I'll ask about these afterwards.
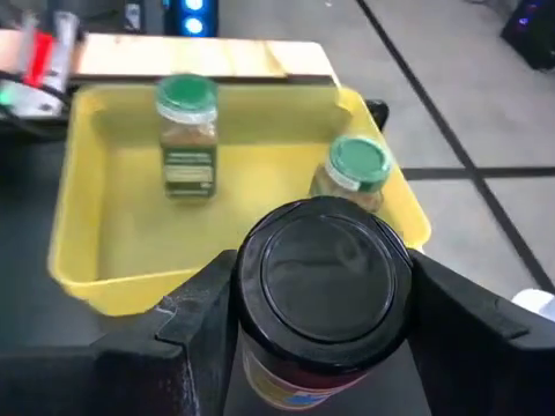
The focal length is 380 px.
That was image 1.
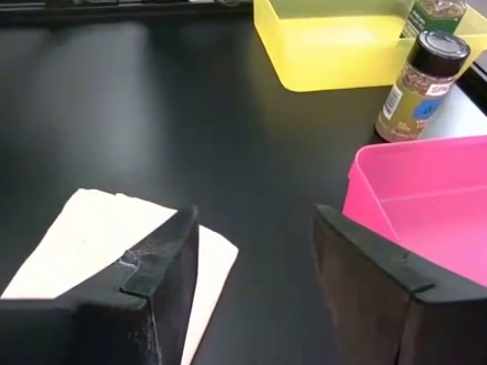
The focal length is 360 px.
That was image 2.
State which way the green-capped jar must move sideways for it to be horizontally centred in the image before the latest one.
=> Right
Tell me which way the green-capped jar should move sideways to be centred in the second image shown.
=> Left
